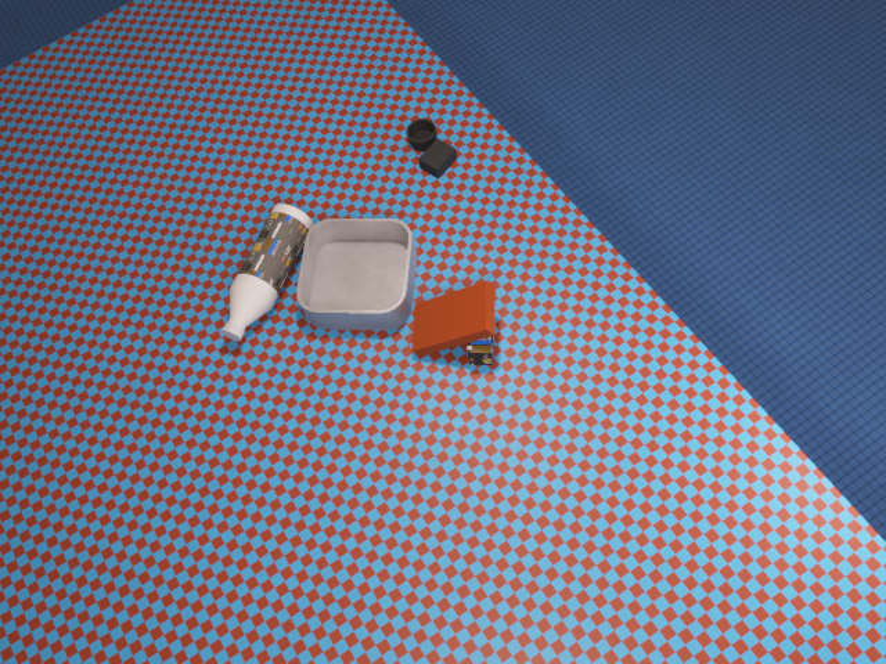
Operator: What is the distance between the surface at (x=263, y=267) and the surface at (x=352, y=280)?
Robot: 13.1 cm
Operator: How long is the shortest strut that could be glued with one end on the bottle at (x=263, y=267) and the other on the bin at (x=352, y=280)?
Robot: 1.0 cm
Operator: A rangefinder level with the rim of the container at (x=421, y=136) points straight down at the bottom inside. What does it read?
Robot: 2.1 cm
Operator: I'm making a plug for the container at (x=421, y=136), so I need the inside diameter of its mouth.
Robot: 4.1 cm
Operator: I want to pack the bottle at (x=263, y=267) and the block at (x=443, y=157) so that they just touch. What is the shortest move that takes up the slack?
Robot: 19.4 cm
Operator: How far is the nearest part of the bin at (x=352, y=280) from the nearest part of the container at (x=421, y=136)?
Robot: 16.3 cm
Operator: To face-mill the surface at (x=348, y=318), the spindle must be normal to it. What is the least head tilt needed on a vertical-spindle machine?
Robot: 88 degrees
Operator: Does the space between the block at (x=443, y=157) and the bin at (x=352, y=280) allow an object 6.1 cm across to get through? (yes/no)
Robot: yes
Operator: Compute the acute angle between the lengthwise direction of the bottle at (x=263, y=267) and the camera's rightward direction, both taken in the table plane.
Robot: 69 degrees
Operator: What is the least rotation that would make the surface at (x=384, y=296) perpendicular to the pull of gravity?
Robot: 0 degrees
